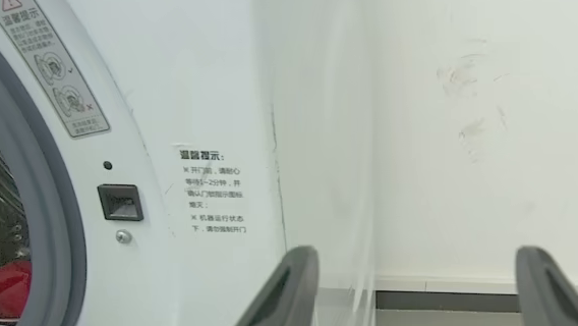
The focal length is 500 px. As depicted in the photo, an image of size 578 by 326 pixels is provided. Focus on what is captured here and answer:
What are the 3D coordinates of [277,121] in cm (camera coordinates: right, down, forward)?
(-0.5, -2.1, 27.5)

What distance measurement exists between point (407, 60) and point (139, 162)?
2.044 ft

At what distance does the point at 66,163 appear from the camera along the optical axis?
327 mm

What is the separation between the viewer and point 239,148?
273 millimetres

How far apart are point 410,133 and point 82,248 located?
639 mm

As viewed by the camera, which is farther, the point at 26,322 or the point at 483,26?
the point at 483,26

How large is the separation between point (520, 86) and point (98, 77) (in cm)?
69.5

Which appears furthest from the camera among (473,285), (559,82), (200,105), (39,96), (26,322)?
(473,285)

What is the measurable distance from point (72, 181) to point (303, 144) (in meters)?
0.14

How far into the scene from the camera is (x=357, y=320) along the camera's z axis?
61.1 centimetres

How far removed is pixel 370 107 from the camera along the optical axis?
72.6 centimetres

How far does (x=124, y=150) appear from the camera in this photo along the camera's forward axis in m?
0.31

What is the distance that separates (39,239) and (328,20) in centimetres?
24.6

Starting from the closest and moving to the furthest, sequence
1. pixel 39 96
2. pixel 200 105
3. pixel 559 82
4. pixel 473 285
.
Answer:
pixel 200 105
pixel 39 96
pixel 559 82
pixel 473 285

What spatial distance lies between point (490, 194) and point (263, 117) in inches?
27.95

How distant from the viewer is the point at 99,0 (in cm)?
26.7

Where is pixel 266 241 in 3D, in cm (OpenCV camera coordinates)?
(-1.3, 4.4, 28.8)

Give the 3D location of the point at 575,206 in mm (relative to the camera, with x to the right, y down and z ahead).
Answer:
(510, 70, 824)

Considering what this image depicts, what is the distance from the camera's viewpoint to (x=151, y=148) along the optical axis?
285 mm

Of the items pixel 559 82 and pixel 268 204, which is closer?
pixel 268 204

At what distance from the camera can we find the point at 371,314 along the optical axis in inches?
32.49

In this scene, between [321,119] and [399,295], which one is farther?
[399,295]

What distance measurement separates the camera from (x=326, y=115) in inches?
16.02
